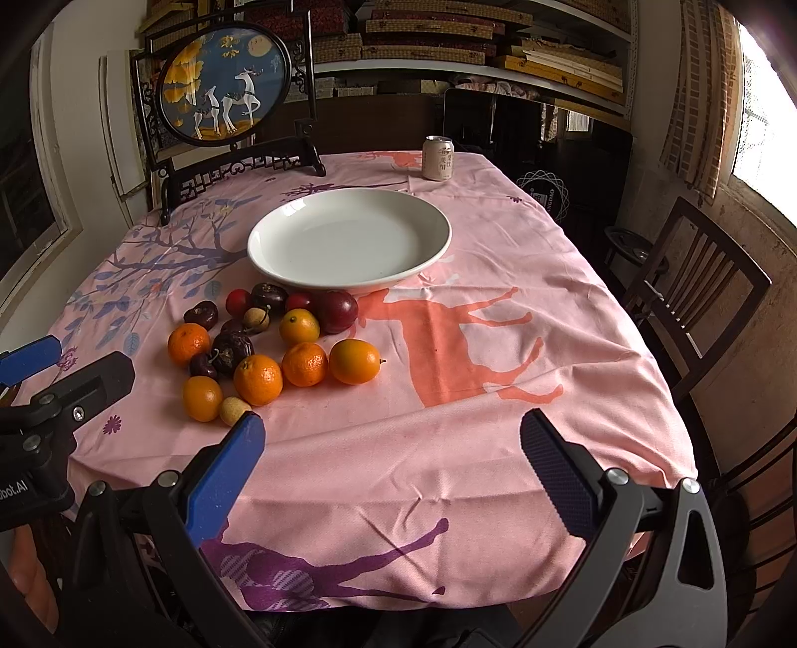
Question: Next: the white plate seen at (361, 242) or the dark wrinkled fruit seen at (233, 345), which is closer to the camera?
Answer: It's the dark wrinkled fruit.

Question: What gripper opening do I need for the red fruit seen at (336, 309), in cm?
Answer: Something like 3.8 cm.

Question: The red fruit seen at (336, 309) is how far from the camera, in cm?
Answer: Looks like 26.8 cm.

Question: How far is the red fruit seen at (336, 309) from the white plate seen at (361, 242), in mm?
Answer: ~154 mm

